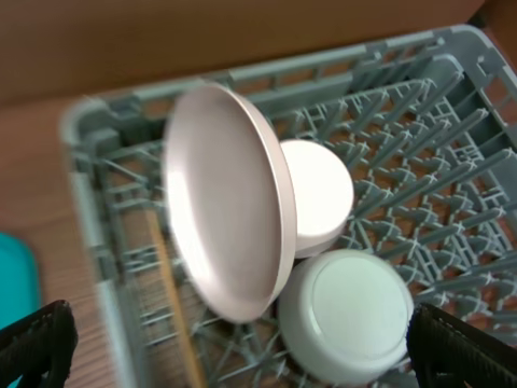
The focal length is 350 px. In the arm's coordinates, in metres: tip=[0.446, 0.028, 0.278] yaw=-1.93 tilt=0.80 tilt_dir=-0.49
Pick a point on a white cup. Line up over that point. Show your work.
White cup: pixel (345, 310)
Going straight down, the gripper lands at: (206, 325)
Error right in the image ≈ 0.108 m
Error up in the image ≈ 0.011 m
Image right, in the arm's axes = (cos(yaw), sin(yaw)) = (cos(-1.93), sin(-1.93)) = (-0.352, -0.936)
Image up, in the arm's axes = (-sin(yaw), cos(yaw)) = (0.936, -0.352)
Move = error right × image right + error up × image up = 0.108 × (-0.352, -0.936) + 0.011 × (0.936, -0.352) = (-0.028, -0.105) m
Target = tip + move = (0.446, 0.028) + (-0.028, -0.105) = (0.418, -0.077) m
Distance to move = √((-0.028)² + (-0.105)²) = 0.109 m
Lined up to begin with (within 0.02 m)? 0.109 ≥ 0.02, so no
